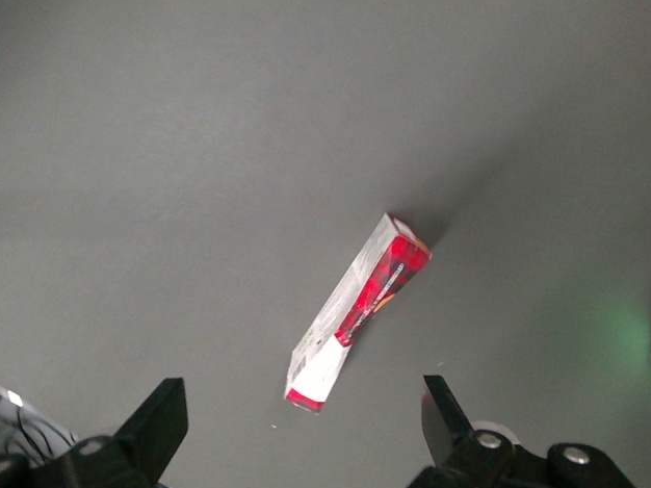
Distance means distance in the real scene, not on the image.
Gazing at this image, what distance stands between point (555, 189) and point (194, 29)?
0.43m

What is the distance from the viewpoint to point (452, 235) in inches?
18.77

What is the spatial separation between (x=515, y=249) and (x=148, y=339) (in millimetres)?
469

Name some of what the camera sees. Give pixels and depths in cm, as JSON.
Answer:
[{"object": "box", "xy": [359, 307], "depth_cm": 37.8}]

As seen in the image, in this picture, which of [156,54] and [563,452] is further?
[156,54]

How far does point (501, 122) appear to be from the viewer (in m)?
0.44

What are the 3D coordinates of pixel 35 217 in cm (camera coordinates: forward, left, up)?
(46.8, 33.5, 3.0)

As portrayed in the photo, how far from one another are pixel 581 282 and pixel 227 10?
51.3 cm

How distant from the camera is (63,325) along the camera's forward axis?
0.51 metres

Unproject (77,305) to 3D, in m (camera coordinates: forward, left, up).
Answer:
(0.498, 0.306, -0.076)

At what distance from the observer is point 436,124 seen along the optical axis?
0.44 m

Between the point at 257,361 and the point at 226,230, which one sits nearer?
the point at 226,230

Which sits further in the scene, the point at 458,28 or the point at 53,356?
the point at 53,356

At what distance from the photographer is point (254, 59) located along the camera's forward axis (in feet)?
1.39

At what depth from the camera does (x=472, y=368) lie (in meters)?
0.53

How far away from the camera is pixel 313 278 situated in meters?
0.49

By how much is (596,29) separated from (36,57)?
22.83 inches

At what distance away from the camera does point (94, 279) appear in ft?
1.60
